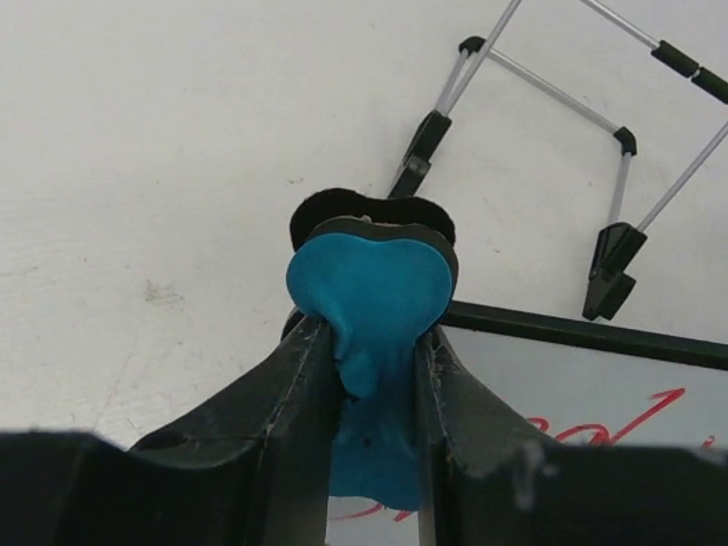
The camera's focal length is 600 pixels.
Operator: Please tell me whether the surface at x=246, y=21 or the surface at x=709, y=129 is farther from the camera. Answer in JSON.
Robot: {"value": "surface at x=709, y=129"}
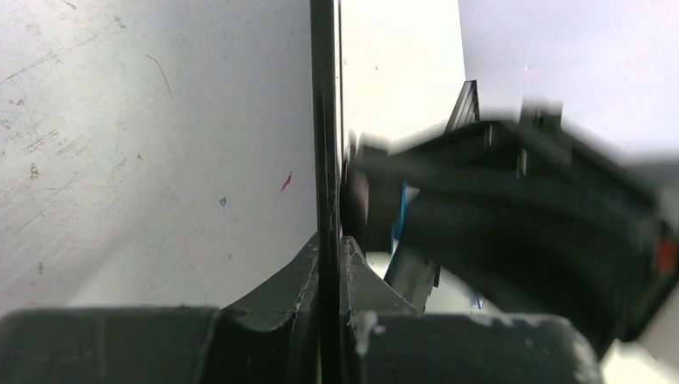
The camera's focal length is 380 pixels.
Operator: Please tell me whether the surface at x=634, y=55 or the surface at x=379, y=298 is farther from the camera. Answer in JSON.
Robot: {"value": "surface at x=634, y=55"}
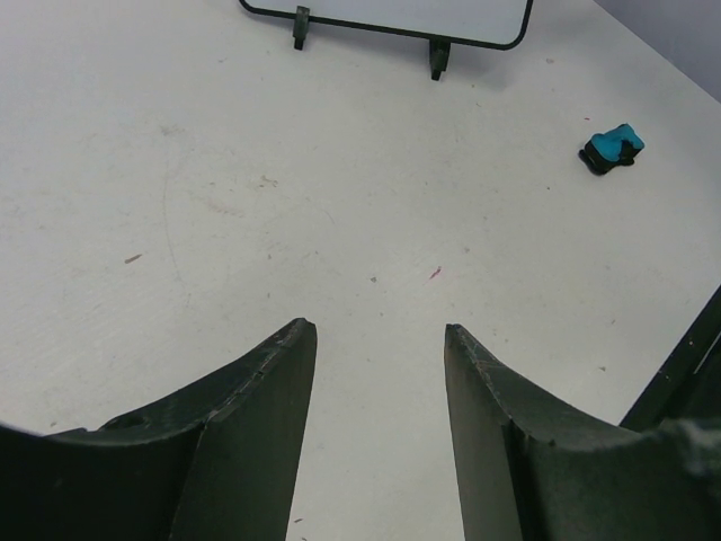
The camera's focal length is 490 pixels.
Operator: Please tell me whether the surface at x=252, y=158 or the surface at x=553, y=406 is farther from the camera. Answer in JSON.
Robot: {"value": "surface at x=252, y=158"}
